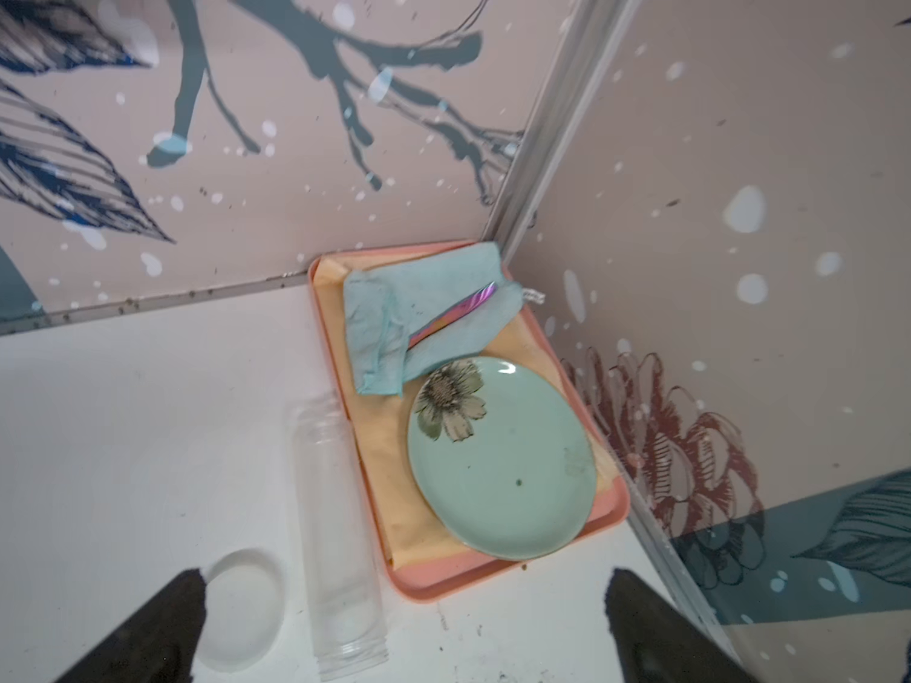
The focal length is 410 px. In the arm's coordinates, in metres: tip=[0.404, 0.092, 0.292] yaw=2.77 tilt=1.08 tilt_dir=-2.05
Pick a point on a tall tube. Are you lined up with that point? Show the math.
Tall tube: at (336, 533)
Where the gripper would land, going straight down: (336, 637)
Gap right in the picture: about -0.008 m
Gap up in the picture: about 0.073 m
Picture right, in the arm's axes = (cos(yaw), sin(yaw)) = (cos(2.77), sin(2.77)) = (-0.932, 0.363)
Picture up, in the arm's axes = (-sin(yaw), cos(yaw)) = (-0.363, -0.932)
Move = gap right * picture right + gap up * picture up = -0.008 * (-0.932, 0.363) + 0.073 * (-0.363, -0.932) = (-0.019, -0.071) m
Target = tip + move = (0.404, 0.092) + (-0.019, -0.071) = (0.385, 0.021) m
Length of the move = sqrt((-0.019)^2 + (-0.071)^2) = 0.073 m
Lined up (within 0.02 m)? 0.073 >= 0.02, so no
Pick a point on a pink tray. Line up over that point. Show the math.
Pink tray: at (423, 584)
Where the gripper would land, going straight down: (336, 637)
Gap right in the picture: about 0.071 m
Gap up in the picture: about 0.038 m
Picture right, in the arm's axes = (cos(yaw), sin(yaw)) = (cos(2.77), sin(2.77)) = (-0.932, 0.363)
Picture up, in the arm's axes = (-sin(yaw), cos(yaw)) = (-0.363, -0.932)
Move = gap right * picture right + gap up * picture up = 0.071 * (-0.932, 0.363) + 0.038 * (-0.363, -0.932) = (-0.080, -0.010) m
Target = tip + move = (0.404, 0.092) + (-0.080, -0.010) = (0.324, 0.082) m
Length of the move = sqrt((-0.080)^2 + (-0.010)^2) = 0.081 m
Lined up before the move (within 0.02 m)? 0.081 >= 0.02, so no
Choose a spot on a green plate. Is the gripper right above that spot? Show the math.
Green plate: at (502, 464)
Where the gripper would land, going straight down: (336, 637)
Gap right in the picture: about 0.153 m
Gap up in the picture: about 0.141 m
Picture right, in the arm's axes = (cos(yaw), sin(yaw)) = (cos(2.77), sin(2.77)) = (-0.932, 0.363)
Picture up, in the arm's axes = (-sin(yaw), cos(yaw)) = (-0.363, -0.932)
Move = gap right * picture right + gap up * picture up = 0.153 * (-0.932, 0.363) + 0.141 * (-0.363, -0.932) = (-0.194, -0.076) m
Target = tip + move = (0.404, 0.092) + (-0.194, -0.076) = (0.210, 0.016) m
Length of the move = sqrt((-0.194)^2 + (-0.076)^2) = 0.208 m
Lined up (within 0.02 m)? 0.208 >= 0.02, so no
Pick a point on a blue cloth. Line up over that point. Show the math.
Blue cloth: at (418, 313)
Where the gripper would land, going straight down: (336, 637)
Gap right in the picture: about 0.066 m
Gap up in the picture: about 0.311 m
Picture right, in the arm's axes = (cos(yaw), sin(yaw)) = (cos(2.77), sin(2.77)) = (-0.932, 0.363)
Picture up, in the arm's axes = (-sin(yaw), cos(yaw)) = (-0.363, -0.932)
Move = gap right * picture right + gap up * picture up = 0.066 * (-0.932, 0.363) + 0.311 * (-0.363, -0.932) = (-0.174, -0.266) m
Target = tip + move = (0.404, 0.092) + (-0.174, -0.266) = (0.230, -0.174) m
Length of the move = sqrt((-0.174)^2 + (-0.266)^2) = 0.318 m
Lined up before the move (within 0.02 m)? 0.318 >= 0.02, so no
